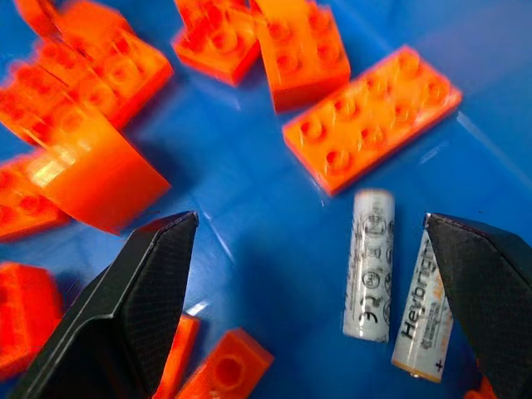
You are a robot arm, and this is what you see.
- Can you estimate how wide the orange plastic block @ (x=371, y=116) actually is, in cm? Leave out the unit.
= 3
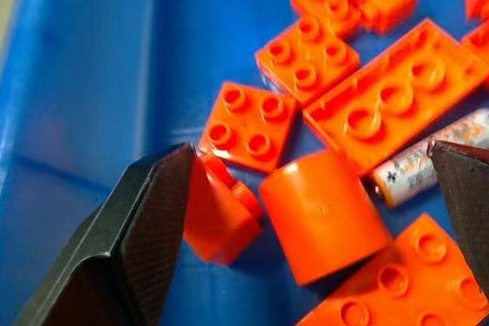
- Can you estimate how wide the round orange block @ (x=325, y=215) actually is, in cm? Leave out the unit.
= 3
